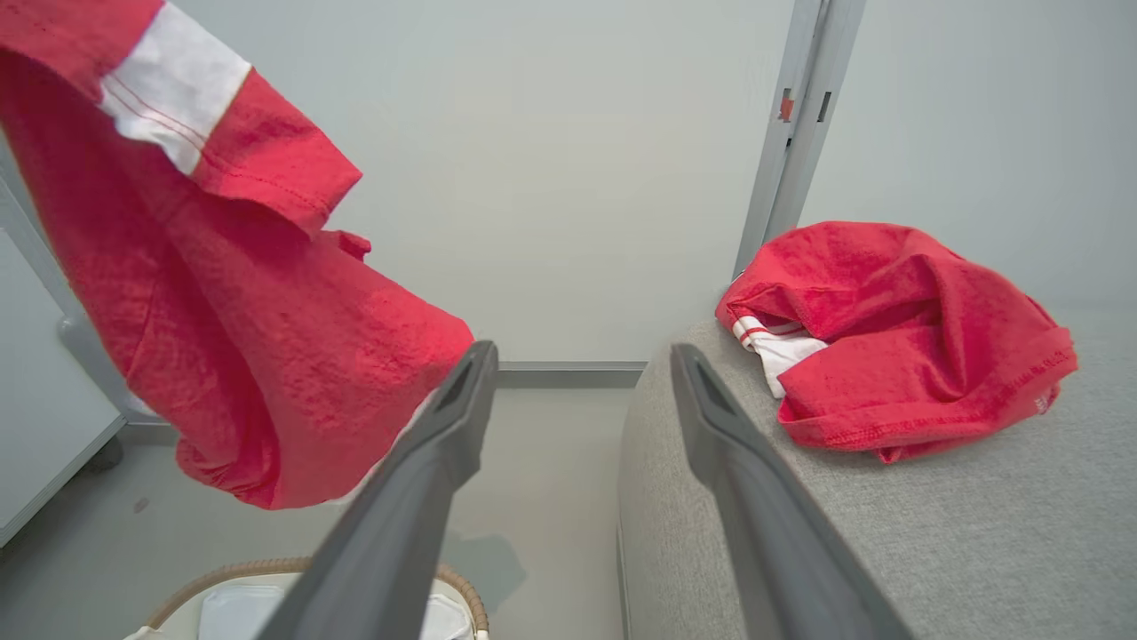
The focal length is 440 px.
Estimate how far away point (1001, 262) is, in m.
0.648
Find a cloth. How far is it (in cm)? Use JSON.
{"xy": [945, 361], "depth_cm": 24.1}
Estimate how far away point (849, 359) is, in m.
0.258
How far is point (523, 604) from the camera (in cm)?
50.4
